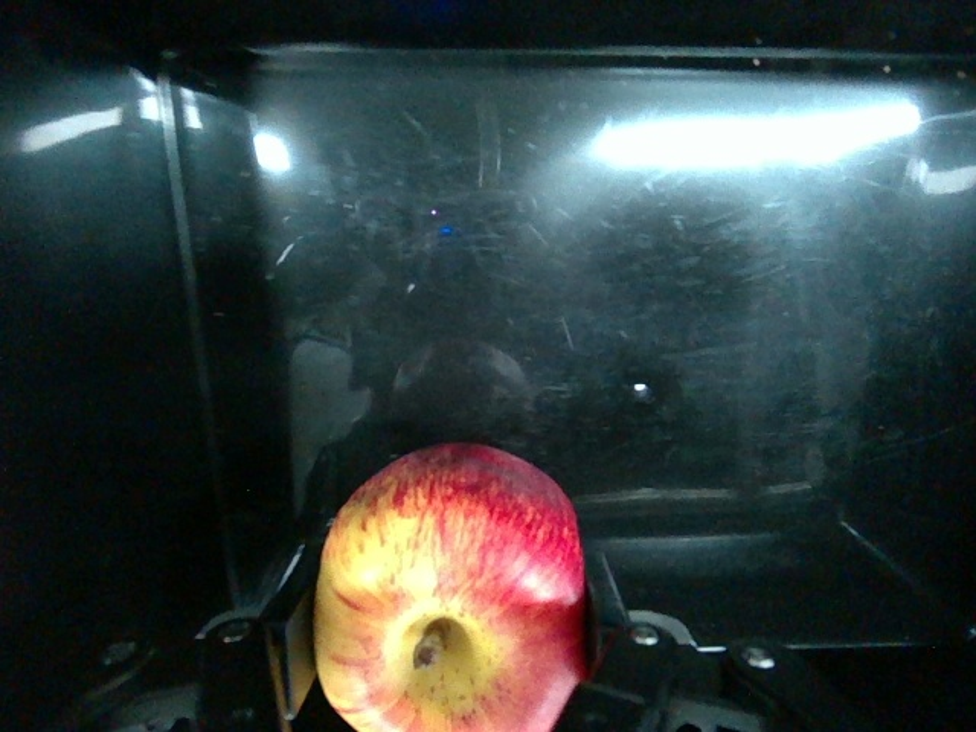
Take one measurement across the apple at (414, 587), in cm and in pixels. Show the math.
Real size ~ 6.1 cm
Edges: (316, 587), (584, 587)
Size in pixels = 584 - 316 = 268 px
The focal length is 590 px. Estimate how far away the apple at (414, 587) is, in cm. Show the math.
Distance from the camera = focal length * real size / size in pixels = 590 * 6.1 / 268 = 13.4 cm
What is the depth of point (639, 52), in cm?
17.5
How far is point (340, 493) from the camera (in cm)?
21.1
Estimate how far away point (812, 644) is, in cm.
23.9
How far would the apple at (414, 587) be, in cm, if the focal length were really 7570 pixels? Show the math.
Distance from the camera = focal length * real size / size in pixels = 7570 * 6.1 / 268 = 172.3 cm
